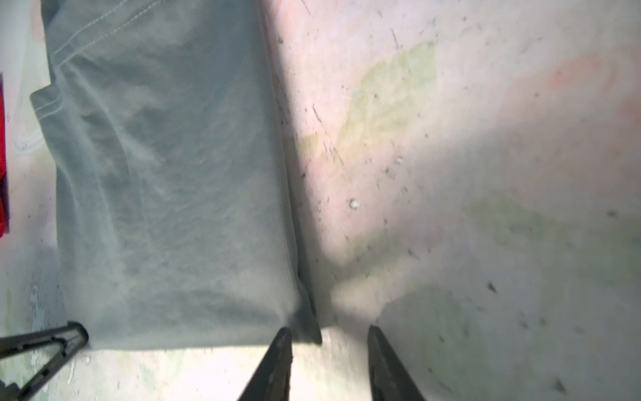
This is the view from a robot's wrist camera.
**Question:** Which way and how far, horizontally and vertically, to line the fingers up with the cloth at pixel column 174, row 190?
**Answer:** Left by 0.084 meters and up by 0.038 meters.

